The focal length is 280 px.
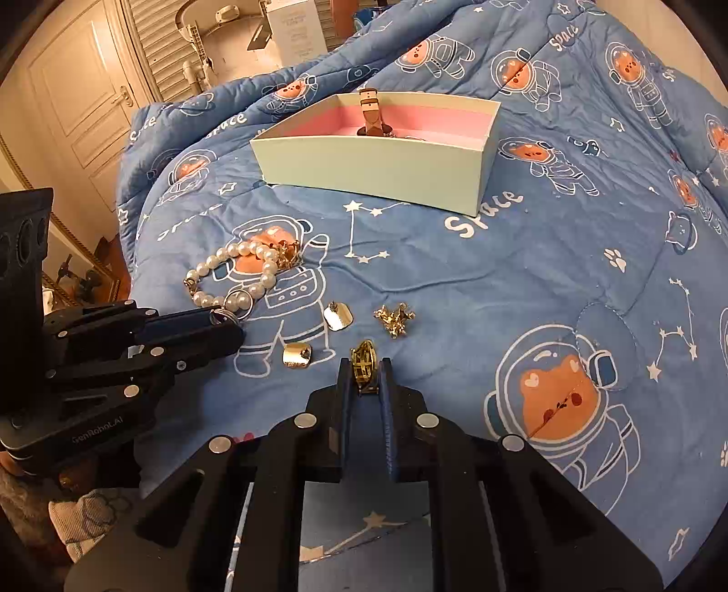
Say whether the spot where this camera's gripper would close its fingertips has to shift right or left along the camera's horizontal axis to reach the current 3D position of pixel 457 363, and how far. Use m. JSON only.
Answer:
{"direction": "right", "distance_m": 0.041}

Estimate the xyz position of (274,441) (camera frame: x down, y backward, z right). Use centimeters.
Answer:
(4.1, -6.8, -2.5)

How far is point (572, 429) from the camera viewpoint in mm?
89

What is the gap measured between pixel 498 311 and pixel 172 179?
0.405m

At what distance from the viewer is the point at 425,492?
86 millimetres

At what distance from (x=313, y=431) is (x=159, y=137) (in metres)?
0.456

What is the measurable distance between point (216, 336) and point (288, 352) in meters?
0.039

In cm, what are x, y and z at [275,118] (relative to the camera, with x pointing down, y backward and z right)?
(-27.0, -35.6, -13.7)

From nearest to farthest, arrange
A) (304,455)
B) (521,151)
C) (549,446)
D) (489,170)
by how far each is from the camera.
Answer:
1. (304,455)
2. (549,446)
3. (489,170)
4. (521,151)

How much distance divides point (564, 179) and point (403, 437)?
24.6 cm

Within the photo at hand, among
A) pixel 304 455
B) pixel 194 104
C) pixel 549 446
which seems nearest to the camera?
pixel 304 455

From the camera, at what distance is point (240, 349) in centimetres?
13.6

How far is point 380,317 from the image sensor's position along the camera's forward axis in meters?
0.134

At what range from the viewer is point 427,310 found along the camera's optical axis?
13.7cm

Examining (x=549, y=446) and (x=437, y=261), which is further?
(x=437, y=261)

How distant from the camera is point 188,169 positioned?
0.299m

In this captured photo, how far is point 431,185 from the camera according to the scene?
0.558 ft

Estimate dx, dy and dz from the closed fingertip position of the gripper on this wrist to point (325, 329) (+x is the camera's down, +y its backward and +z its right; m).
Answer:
(-0.019, -0.010, -0.020)

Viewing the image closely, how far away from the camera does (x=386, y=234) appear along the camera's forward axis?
0.174 m

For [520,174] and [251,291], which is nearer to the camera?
[251,291]

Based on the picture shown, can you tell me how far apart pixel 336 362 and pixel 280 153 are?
181 mm

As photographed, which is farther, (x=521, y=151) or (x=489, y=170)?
(x=521, y=151)

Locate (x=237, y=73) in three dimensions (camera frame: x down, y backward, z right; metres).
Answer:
(-1.050, -0.919, -0.601)

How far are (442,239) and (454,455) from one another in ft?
0.426

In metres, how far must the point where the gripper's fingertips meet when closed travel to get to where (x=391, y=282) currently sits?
0.050

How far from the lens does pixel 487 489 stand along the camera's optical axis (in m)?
0.058

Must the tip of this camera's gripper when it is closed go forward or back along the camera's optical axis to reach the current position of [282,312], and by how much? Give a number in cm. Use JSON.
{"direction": "forward", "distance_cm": 1.9}
